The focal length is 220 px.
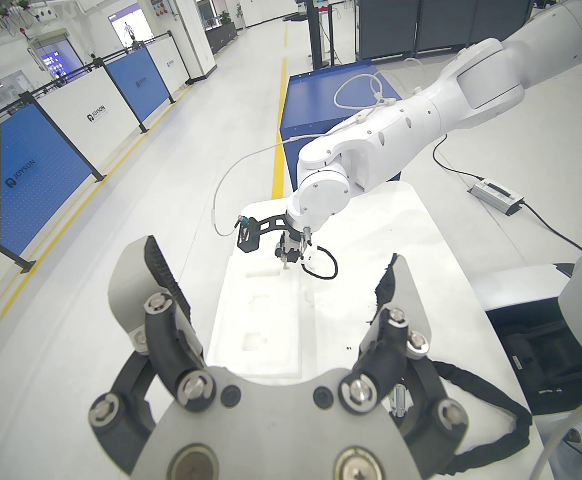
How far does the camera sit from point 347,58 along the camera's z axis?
3428mm

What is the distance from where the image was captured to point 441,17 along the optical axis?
266.6 cm

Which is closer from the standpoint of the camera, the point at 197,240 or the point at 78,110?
the point at 197,240

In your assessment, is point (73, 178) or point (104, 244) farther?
point (73, 178)

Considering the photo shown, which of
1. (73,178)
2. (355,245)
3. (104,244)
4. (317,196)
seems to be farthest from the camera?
(73,178)

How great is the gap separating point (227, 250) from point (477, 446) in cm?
142.3

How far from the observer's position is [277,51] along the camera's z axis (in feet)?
16.63

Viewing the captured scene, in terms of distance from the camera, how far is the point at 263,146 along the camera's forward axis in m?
2.35

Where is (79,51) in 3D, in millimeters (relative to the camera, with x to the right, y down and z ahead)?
(-3805, -3684, 3667)

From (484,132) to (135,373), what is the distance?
8.769ft

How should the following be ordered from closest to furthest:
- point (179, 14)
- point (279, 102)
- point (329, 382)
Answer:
point (329, 382) → point (279, 102) → point (179, 14)

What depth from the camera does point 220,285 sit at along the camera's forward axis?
1.35 metres

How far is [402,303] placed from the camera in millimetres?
96

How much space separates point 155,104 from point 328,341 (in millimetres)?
5110

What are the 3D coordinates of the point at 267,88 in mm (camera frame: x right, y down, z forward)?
(-185, -2576, 3520)

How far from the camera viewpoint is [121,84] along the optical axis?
3.23 metres

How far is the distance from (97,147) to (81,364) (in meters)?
2.93

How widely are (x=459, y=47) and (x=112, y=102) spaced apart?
5.35 metres

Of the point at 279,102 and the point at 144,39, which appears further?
the point at 144,39

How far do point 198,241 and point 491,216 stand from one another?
1937 millimetres

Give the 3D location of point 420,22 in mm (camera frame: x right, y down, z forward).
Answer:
(2001, -3122, 2756)

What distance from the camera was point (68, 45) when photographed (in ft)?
11.47

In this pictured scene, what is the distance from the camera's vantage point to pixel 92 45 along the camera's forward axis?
150.70 inches
